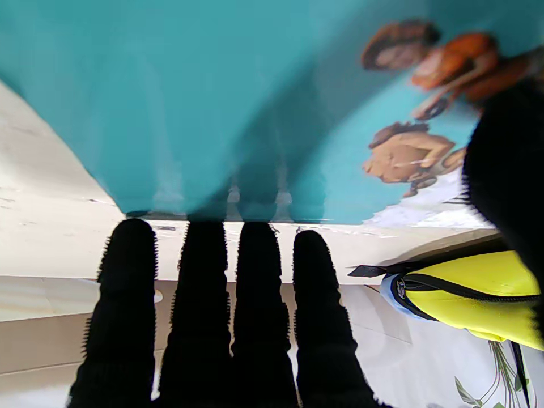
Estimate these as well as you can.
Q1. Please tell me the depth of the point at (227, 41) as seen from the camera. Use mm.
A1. The camera is 51mm from the point at (227, 41).

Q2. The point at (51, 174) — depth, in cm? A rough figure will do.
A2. Around 11cm.

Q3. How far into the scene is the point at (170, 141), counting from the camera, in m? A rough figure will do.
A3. That's 0.08m.

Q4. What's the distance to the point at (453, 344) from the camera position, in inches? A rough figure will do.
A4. The camera is 32in from the point at (453, 344).

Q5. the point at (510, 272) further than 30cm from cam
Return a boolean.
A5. False

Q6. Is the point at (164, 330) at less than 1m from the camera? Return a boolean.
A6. True

